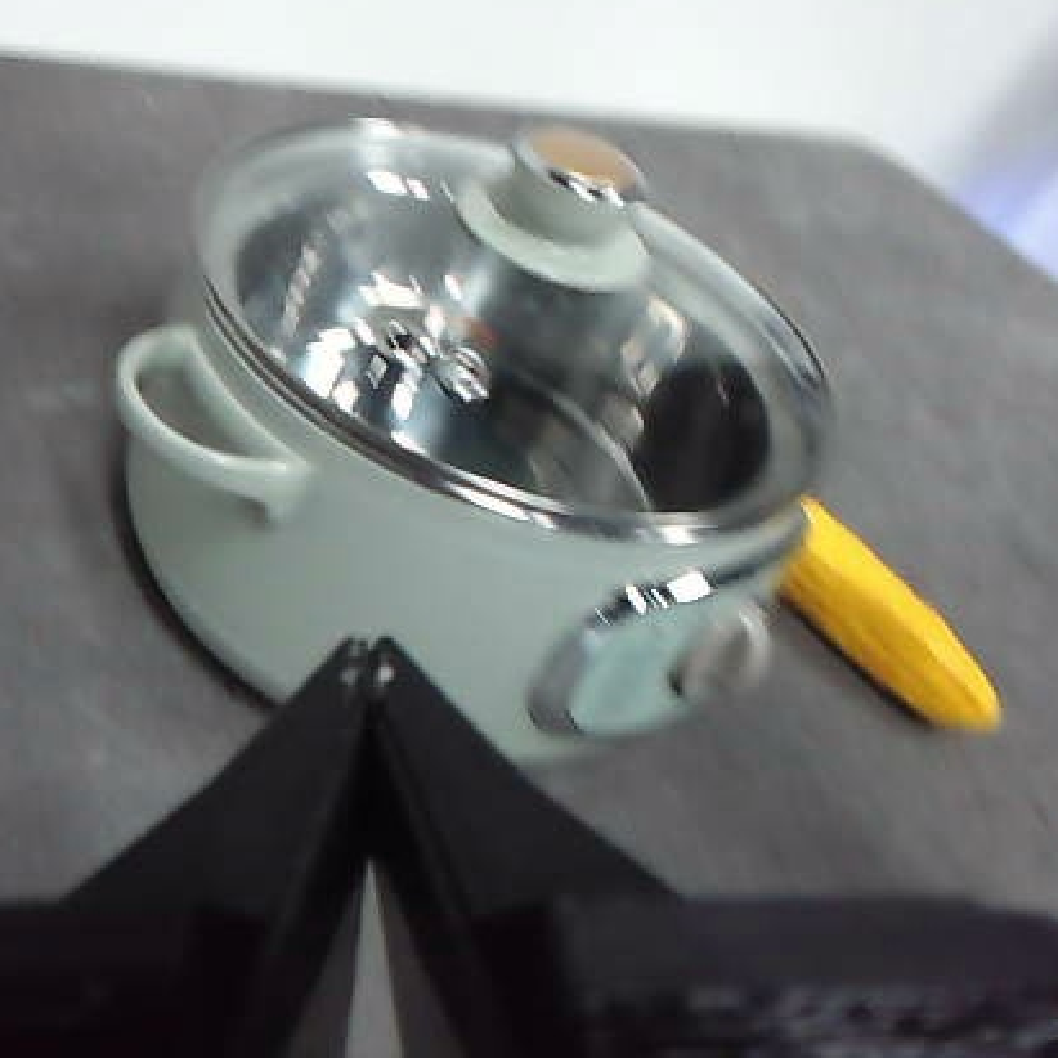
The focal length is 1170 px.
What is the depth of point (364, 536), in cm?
34.4
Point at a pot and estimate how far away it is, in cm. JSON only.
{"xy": [379, 467], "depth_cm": 33.2}
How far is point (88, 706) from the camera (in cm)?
40.4
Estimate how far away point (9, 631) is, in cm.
41.8
